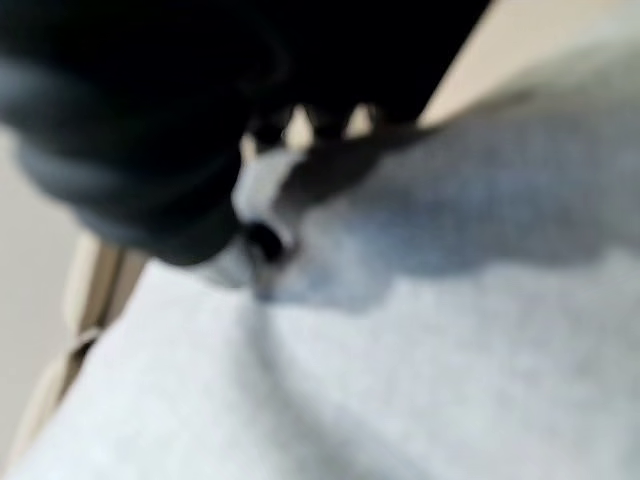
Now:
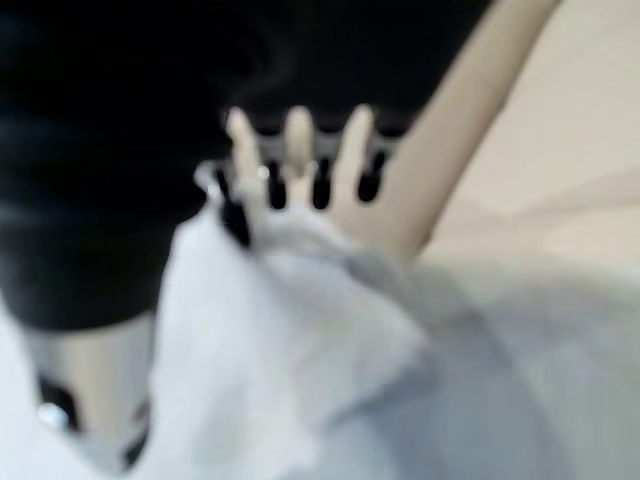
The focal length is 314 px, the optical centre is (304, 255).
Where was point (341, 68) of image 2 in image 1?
on the gripper
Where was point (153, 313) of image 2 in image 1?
on the gripper
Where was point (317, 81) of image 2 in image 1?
on the gripper
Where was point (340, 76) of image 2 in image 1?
on the gripper
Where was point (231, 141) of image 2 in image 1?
on the gripper
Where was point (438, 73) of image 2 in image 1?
on the gripper
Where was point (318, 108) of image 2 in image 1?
on the gripper
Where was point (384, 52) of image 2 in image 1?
on the gripper
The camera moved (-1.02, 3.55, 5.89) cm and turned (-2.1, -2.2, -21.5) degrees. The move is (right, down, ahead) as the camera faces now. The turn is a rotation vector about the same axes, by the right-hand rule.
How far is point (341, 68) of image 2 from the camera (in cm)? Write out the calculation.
Same point in image 1: it moves with the camera, so can't triangulate
Depth ≈ 6.8 cm
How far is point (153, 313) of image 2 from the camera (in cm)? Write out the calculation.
Same point in image 1: it moves with the camera, so can't triangulate
Depth ≈ 6.6 cm
